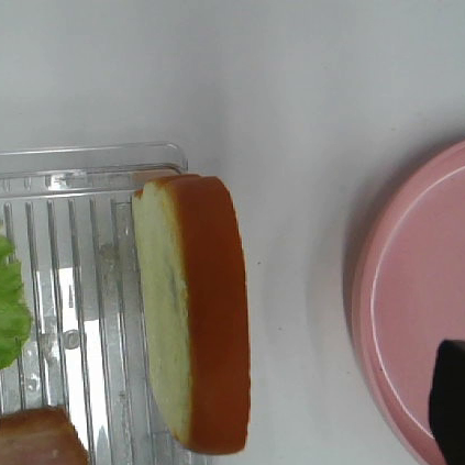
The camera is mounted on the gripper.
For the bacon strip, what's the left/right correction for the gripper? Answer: 9.0 cm to the left
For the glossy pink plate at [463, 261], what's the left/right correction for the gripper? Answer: 14.9 cm to the right
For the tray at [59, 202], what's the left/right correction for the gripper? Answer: 8.1 cm to the left
